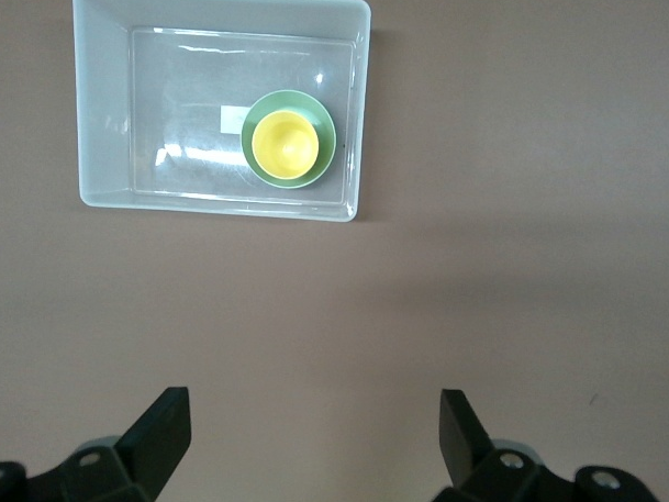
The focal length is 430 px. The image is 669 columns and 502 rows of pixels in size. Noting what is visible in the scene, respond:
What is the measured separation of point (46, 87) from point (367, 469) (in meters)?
0.713

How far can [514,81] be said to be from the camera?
56.3 cm

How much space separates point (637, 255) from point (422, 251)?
31.0 centimetres

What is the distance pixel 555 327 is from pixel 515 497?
600 mm

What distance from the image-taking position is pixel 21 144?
58.5 cm

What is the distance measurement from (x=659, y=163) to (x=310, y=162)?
48.4 centimetres

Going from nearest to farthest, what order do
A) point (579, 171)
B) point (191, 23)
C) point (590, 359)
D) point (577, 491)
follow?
point (577, 491), point (191, 23), point (579, 171), point (590, 359)

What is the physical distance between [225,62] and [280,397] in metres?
0.478

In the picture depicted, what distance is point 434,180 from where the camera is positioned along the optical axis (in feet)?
1.919

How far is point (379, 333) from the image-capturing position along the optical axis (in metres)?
0.619

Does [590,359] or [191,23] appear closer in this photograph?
[191,23]

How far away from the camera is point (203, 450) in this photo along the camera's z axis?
0.652m

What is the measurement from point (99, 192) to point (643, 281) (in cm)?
74.6

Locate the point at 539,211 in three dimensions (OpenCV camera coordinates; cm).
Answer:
(28.8, -5.5, 58.9)

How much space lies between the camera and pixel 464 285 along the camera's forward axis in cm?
60.6

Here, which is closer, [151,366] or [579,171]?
[579,171]

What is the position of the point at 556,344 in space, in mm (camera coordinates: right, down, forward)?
(328, 138, 619)

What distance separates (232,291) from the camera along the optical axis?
2.010 ft

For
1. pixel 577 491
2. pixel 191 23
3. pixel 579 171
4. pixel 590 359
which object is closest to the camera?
pixel 577 491

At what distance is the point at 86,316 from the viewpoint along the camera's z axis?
621mm

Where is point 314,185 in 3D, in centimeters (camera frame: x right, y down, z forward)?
(-2.7, -9.1, 58.7)

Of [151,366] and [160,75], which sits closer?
[160,75]

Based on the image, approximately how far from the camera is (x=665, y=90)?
1.845ft
